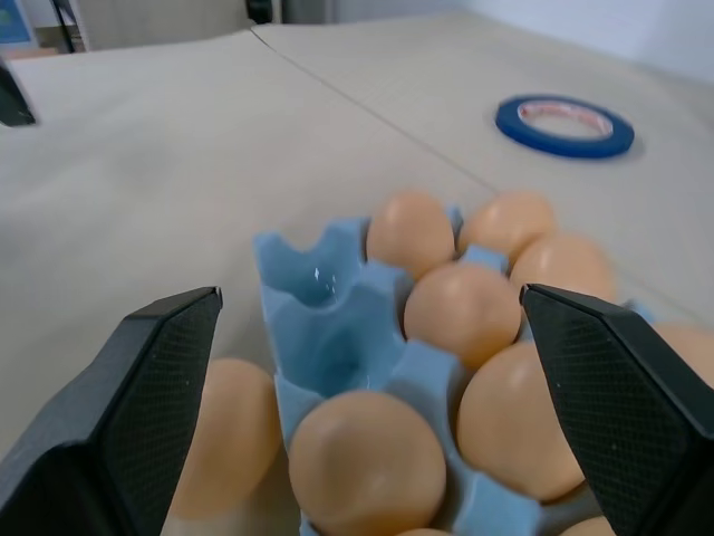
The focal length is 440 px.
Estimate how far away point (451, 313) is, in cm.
16.5
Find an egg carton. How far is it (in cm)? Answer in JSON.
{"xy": [346, 357], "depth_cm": 17.7}
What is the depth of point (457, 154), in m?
0.347
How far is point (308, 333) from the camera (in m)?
0.171
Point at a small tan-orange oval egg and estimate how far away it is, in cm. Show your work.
Pixel: (368, 466)
Opposite edges: (289, 463), (444, 463)
Apparent span = 444 - 289 = 155 px
Actual span ≈ 4.3 cm
Depth = focal length · actual span / apparent span = 440 · 4.3 / 155 = 12.2 cm
